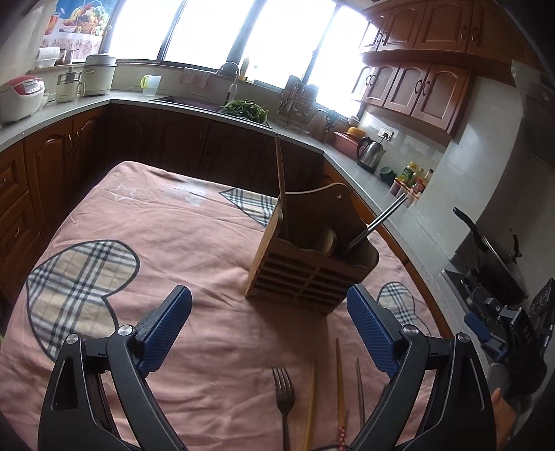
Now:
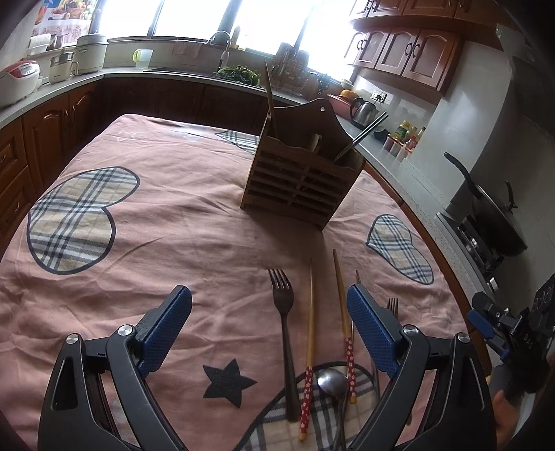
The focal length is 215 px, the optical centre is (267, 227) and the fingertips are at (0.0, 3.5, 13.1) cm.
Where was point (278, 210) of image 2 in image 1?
[284, 301]
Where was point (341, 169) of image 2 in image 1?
[353, 268]
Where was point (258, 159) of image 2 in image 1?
[266, 260]
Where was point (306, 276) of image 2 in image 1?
[308, 372]
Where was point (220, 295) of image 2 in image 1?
[226, 398]
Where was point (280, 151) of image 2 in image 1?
[291, 254]
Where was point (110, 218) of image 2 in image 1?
[112, 312]
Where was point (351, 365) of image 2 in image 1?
[342, 448]
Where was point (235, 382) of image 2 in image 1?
out of view
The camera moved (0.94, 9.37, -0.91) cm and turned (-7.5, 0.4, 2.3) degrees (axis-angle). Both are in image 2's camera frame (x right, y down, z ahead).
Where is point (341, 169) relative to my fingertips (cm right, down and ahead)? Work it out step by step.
In image 1: (353, 268)
Lens distortion: too large to triangulate
Depth by eye: about 27.4 cm
Right of the camera: about 10.2 cm
Down from the camera: about -7.9 cm
From the fingertips = (right, down, depth) - fingertips = (10.2, -7.9, 27.4) - (0.0, 3.5, 13.1) = (10.2, -11.4, 14.3) cm
Would the fingertips close on that exact spot? no
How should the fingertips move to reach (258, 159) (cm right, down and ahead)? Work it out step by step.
In image 1: (266, 260)
Lens distortion: small
Without the rotation = (266, 260) rotated by (7.5, -0.4, -2.3) degrees = (265, 232)
Disparity in y = 232 - 159 = 73 px
Pixels from centre = 232 - 227 = 5 px
Depth = (focal length * move down - pixels from centre * move ahead) / disparity = (215 * 9.37 - 5 * (-0.91)) / 73 = (2014.55 - (-4.55)) / 73 = 2019.1 / 73 = 27.7 cm
Right of the camera: about -1.2 cm
Down from the camera: about -9.1 cm
From the fingertips = (right, down, depth) - fingertips = (-1.2, -9.1, 27.7) - (0.0, 3.5, 13.1) = (-1.2, -12.6, 14.6) cm
Would the fingertips close on that exact spot? no
